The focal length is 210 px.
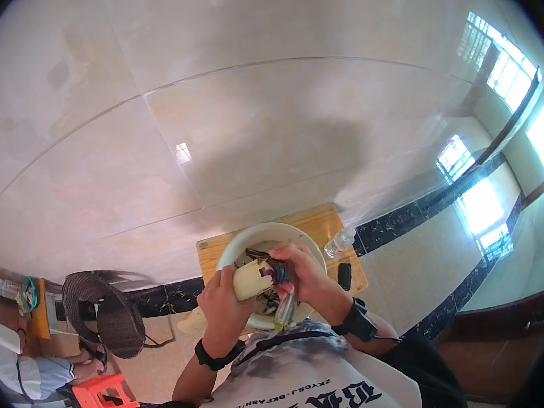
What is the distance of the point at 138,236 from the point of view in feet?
2.021

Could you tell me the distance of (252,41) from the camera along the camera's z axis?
22.9cm

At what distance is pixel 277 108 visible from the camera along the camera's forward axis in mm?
361

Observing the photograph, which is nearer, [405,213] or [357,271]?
[357,271]

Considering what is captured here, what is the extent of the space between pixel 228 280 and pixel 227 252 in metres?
0.359

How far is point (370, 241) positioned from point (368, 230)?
0.358ft

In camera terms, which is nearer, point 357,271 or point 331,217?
point 357,271

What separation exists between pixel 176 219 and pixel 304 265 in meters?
0.464

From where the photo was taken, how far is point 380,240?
166.5cm

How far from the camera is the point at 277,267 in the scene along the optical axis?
11.84 inches

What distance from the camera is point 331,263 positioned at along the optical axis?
31.47 inches

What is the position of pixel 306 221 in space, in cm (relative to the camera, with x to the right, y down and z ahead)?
(14.4, 7.1, 85.8)

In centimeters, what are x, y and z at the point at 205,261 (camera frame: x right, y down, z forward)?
(-25.5, 22.2, 76.0)

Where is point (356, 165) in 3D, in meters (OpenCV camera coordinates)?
(0.304, -0.138, 0.698)

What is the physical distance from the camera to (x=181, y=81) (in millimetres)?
250

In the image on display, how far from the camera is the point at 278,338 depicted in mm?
437

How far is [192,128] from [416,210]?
2.270m

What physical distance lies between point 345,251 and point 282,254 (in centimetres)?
58.2

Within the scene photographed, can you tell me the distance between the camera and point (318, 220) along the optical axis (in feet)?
2.816

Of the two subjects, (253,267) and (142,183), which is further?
(142,183)

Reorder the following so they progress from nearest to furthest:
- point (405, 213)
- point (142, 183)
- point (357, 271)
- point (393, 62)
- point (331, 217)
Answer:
point (393, 62) < point (142, 183) < point (357, 271) < point (331, 217) < point (405, 213)

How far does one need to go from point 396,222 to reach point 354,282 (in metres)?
1.339

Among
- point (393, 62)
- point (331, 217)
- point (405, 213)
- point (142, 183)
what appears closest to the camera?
point (393, 62)
